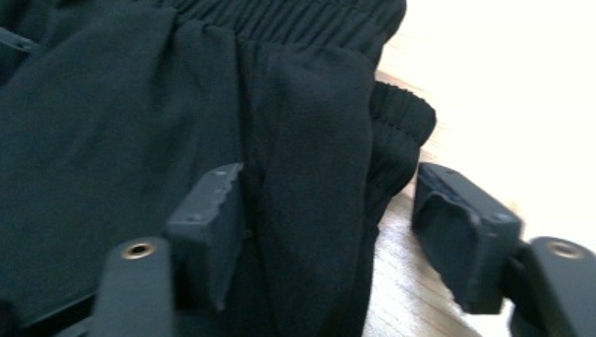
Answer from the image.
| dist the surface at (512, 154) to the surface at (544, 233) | 3 cm |
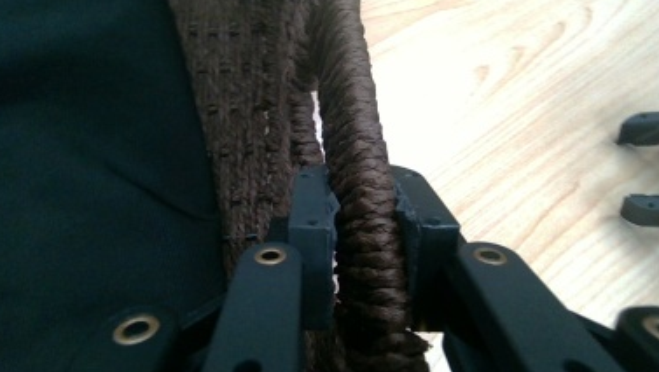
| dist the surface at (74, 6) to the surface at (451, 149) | 20 cm |
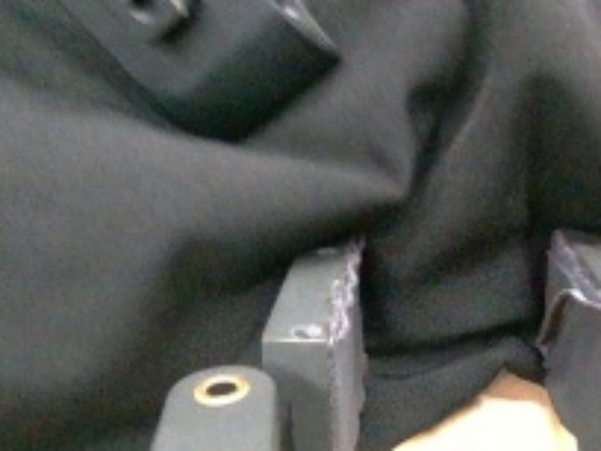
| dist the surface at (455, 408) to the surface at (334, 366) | 4 cm |
